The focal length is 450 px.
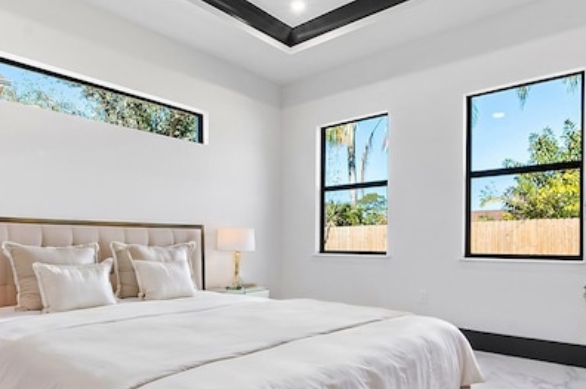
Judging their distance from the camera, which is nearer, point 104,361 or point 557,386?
point 104,361

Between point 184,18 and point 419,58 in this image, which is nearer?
point 184,18

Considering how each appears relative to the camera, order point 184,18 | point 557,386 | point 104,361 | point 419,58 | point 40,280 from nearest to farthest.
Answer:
point 104,361 → point 40,280 → point 557,386 → point 184,18 → point 419,58

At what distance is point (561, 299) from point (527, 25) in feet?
7.79

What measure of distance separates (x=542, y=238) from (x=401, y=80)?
6.75 feet

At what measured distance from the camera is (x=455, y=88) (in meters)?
4.69

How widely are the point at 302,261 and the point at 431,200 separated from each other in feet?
5.67

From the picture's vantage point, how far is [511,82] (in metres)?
4.41

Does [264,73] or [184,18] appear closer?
[184,18]

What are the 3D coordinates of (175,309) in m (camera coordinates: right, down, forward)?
(-0.78, 0.77, 2.84)

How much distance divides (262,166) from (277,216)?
694mm

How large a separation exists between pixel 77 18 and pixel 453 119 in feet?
11.9

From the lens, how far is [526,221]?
14.2 ft

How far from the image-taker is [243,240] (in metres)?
4.73

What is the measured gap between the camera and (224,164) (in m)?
5.11

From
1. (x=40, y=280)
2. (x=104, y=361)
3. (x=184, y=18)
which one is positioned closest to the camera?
(x=104, y=361)

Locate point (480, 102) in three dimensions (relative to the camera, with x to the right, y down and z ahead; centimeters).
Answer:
(177, -87, 467)

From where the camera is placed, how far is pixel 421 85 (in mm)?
4884

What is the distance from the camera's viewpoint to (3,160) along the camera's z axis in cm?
319

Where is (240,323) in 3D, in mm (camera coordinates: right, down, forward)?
(-294, 710, 2398)

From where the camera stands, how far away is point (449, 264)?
4.57m

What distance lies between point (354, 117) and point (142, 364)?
4.28m

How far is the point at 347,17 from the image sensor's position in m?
4.48
